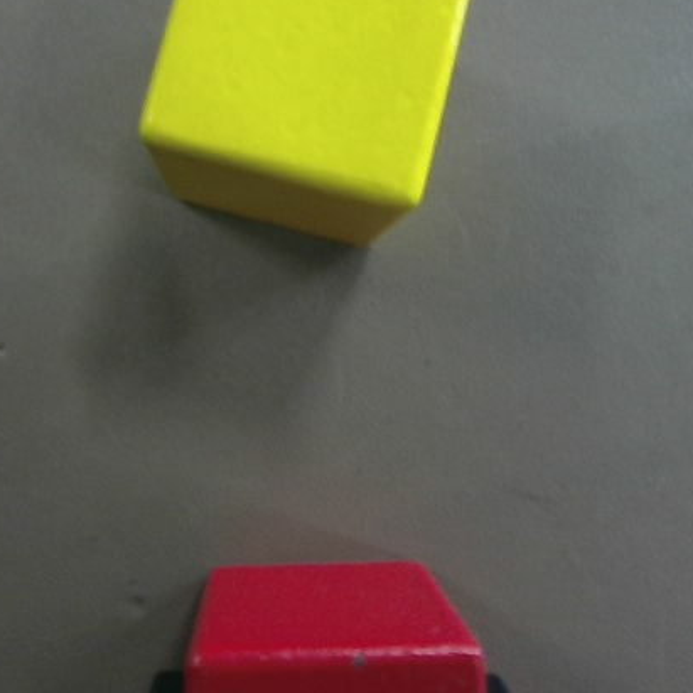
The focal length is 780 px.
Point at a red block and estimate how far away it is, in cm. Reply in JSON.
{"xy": [309, 626], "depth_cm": 13.5}
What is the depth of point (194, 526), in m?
0.17
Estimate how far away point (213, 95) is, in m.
0.13
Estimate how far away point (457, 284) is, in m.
0.18
